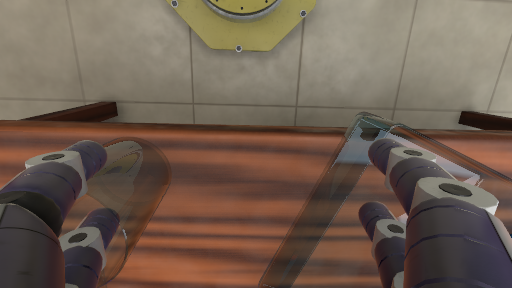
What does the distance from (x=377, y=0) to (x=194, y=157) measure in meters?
1.030

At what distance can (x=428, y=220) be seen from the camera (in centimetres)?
8.7

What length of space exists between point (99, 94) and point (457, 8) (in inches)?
59.56

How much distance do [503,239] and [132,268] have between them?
404mm

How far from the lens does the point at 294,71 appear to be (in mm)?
999

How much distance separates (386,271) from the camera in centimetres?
14.4

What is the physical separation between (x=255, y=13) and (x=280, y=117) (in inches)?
16.78

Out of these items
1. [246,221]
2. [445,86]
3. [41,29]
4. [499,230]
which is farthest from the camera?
[445,86]

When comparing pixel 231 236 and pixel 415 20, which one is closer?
pixel 231 236

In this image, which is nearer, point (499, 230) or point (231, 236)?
point (499, 230)

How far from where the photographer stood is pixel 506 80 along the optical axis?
106.0 centimetres

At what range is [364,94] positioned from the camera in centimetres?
104.4

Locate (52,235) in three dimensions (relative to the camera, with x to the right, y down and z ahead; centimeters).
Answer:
(-7.3, 3.3, 8.5)

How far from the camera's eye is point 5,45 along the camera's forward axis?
2.997ft

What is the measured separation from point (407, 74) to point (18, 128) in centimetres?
123.6

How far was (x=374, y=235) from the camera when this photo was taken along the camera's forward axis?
0.179 metres

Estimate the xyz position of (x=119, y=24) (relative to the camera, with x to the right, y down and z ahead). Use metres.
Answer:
(-0.528, -0.462, 0.913)

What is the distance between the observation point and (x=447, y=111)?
3.570 ft

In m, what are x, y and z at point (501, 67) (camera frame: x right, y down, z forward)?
(1.083, -0.337, 1.041)

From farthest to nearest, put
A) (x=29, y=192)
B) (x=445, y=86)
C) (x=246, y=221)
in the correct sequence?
(x=445, y=86)
(x=246, y=221)
(x=29, y=192)

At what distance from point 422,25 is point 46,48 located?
1.511 m

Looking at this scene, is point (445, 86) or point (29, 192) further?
point (445, 86)

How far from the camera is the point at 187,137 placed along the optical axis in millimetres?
292
